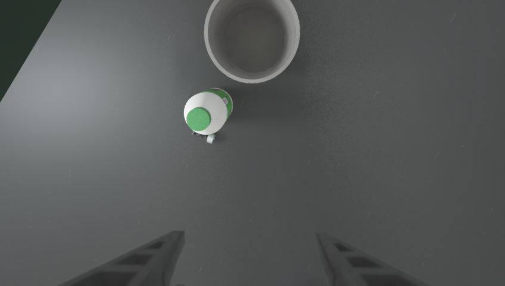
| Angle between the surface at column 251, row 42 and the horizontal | 0 deg |
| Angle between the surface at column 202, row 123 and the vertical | 90 deg |
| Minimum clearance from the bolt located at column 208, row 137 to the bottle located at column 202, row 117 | 2 cm |
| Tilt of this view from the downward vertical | 16 deg |
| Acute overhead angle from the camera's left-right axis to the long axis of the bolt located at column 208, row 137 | 21 deg |
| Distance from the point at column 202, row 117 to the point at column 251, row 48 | 18 cm |
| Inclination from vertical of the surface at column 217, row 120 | 31 deg |
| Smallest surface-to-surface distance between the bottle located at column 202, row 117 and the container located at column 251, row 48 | 4 cm |
